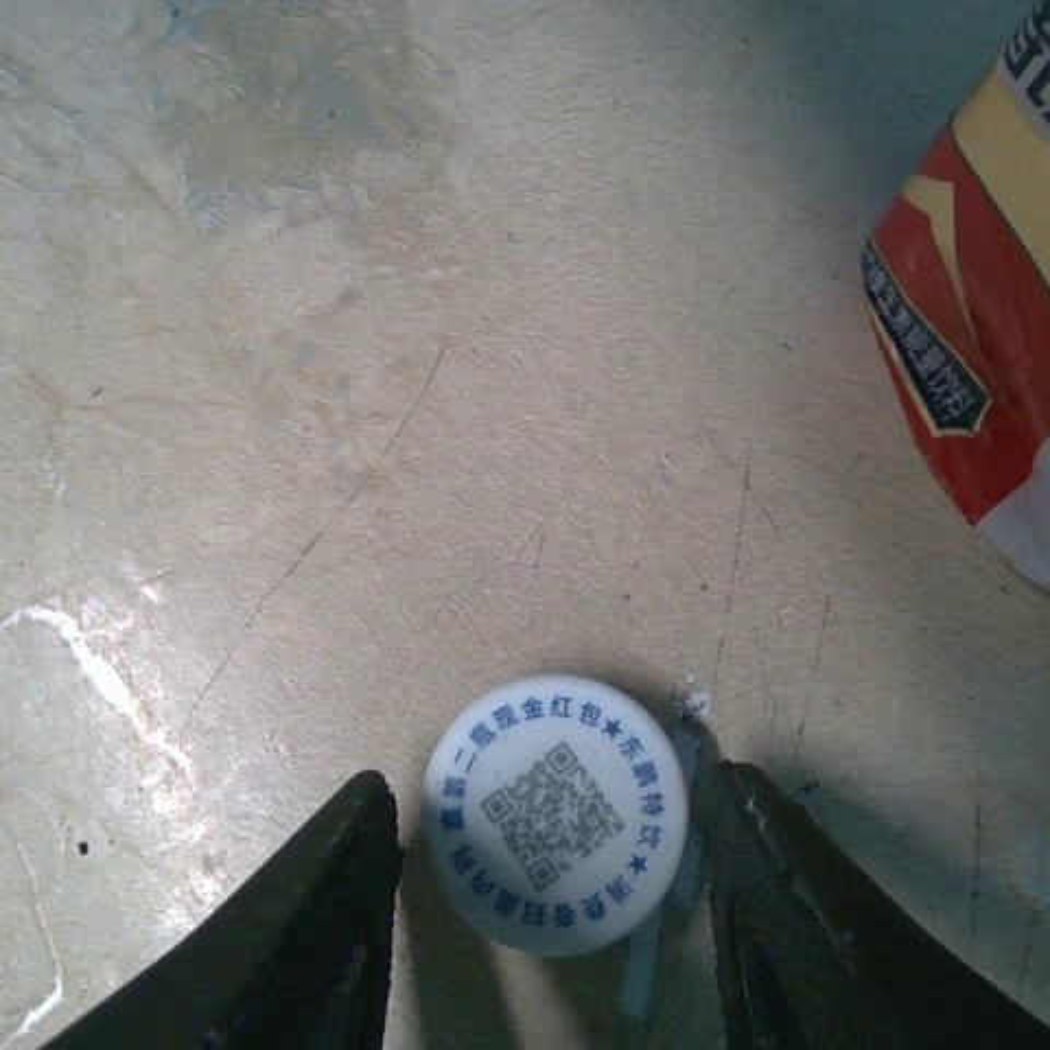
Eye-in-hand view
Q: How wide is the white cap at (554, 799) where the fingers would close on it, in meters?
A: 0.028 meters
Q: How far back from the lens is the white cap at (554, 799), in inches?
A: 3.7 inches
